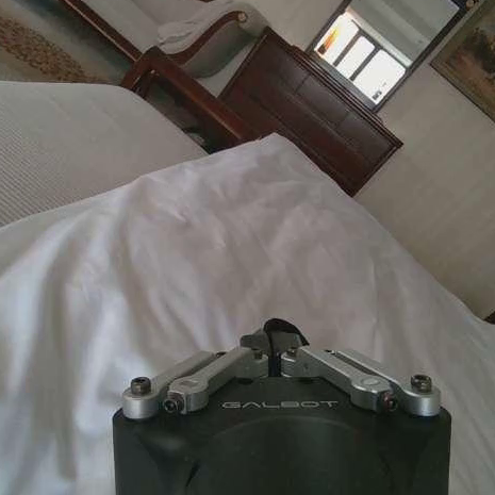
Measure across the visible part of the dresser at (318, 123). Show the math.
True size ≈ 113.4 cm
Edge pixels: (243, 61), (374, 170)
Size in pixels = √((374 − 243)² + (170 − 61)²) = 170 px
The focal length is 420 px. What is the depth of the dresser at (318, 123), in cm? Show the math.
Depth = focal length × true size / size in pixels = 420 × 113.4 / 170 = 280.2 cm
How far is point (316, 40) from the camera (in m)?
3.017
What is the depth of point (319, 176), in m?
1.330
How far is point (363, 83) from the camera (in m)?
3.051
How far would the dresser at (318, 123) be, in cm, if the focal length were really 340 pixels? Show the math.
Depth = focal length × true size / size in pixels = 340 × 113.4 / 170 = 226.8 cm
